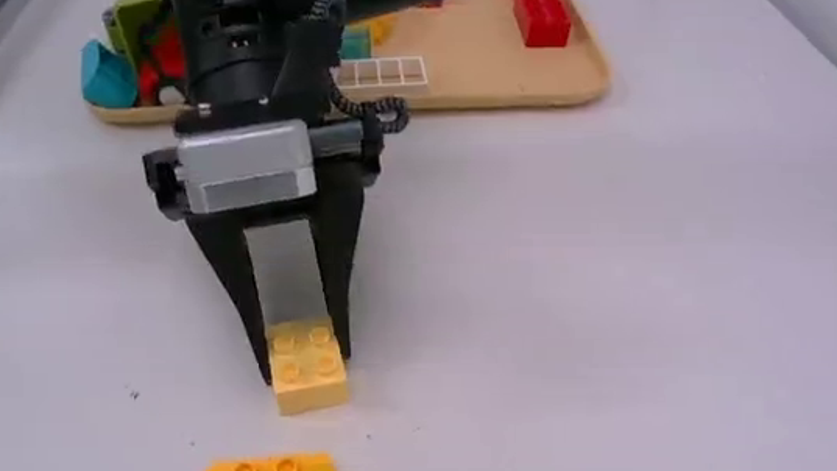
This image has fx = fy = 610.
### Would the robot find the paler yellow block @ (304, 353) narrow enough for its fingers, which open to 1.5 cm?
no

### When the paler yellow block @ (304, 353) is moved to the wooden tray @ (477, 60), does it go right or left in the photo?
right

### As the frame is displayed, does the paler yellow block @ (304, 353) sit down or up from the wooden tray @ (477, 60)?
down

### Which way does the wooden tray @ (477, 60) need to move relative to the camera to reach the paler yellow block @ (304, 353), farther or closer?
closer

